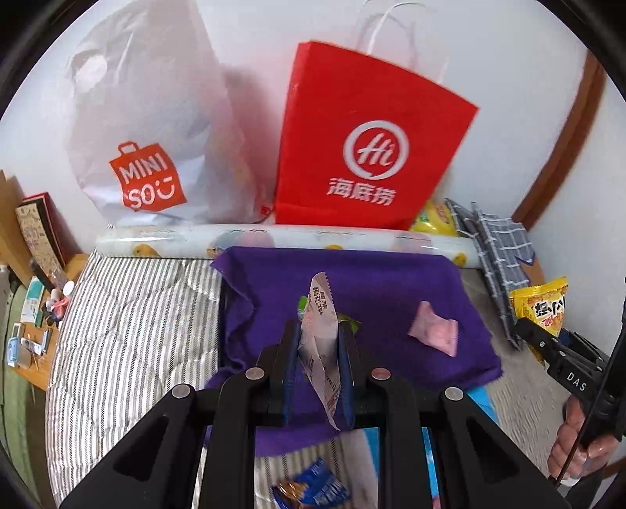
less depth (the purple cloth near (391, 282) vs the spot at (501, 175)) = purple cloth near (391, 282)
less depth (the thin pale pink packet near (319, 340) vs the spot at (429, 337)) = thin pale pink packet near (319, 340)
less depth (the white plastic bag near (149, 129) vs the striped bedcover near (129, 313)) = white plastic bag
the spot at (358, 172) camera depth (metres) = 0.299
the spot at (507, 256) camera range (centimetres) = 41.1
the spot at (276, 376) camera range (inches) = 3.0
